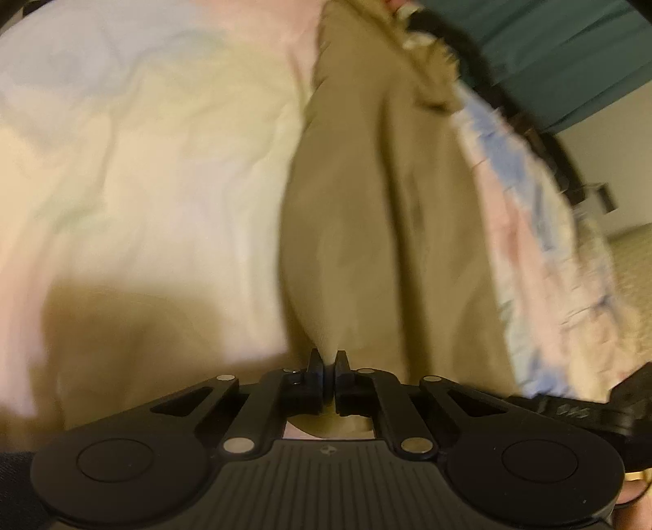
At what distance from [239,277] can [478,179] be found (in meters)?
0.431

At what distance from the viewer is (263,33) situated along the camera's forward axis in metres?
0.252

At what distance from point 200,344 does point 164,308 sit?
0.089 feet

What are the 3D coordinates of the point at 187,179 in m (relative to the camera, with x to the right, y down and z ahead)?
(-0.088, -0.065, 0.168)

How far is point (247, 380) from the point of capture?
15.9cm

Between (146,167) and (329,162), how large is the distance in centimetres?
12.9

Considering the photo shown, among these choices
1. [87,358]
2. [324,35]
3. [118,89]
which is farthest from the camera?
[324,35]

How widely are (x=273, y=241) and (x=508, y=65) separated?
1907 millimetres

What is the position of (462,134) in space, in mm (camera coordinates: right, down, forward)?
(239, -266, 457)

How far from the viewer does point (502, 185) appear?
1.638 ft

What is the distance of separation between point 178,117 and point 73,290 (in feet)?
0.442

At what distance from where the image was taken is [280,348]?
0.568ft

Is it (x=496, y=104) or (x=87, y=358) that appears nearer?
(x=87, y=358)

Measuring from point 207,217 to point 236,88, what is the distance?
0.125m

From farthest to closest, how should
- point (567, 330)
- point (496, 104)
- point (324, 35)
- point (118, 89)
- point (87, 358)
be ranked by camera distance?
point (496, 104), point (567, 330), point (324, 35), point (118, 89), point (87, 358)

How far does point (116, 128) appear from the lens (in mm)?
143

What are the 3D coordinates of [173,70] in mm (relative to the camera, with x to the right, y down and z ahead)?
(-124, -172, 176)

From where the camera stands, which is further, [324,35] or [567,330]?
[567,330]

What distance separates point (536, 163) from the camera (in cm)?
69.1

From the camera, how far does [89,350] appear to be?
0.376 feet

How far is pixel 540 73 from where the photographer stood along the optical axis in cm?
116.9

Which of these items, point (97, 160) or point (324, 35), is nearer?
point (97, 160)

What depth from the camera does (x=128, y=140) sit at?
14.7 cm
